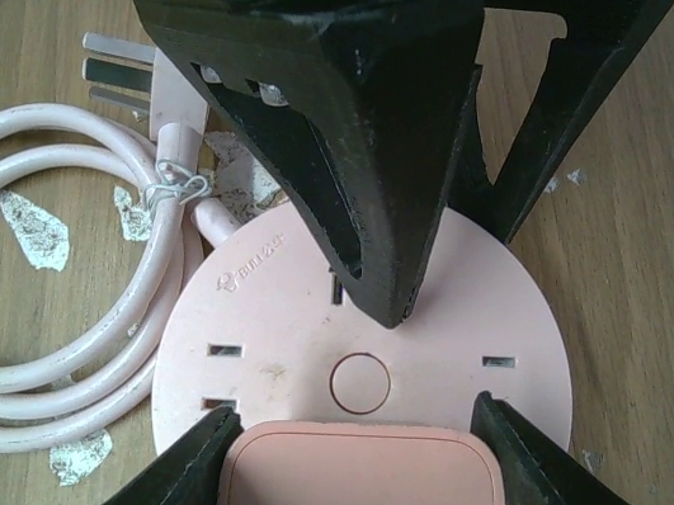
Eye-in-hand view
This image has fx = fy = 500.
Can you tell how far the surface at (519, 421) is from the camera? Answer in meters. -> approx. 0.078 meters
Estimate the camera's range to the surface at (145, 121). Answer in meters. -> approx. 0.174 meters
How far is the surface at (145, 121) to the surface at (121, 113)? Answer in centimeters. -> approx. 1.0 centimeters
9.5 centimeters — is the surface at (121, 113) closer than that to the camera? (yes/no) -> no
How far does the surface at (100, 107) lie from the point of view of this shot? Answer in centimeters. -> approx. 17.7 centimeters
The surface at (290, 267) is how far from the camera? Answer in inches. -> approx. 4.9 inches
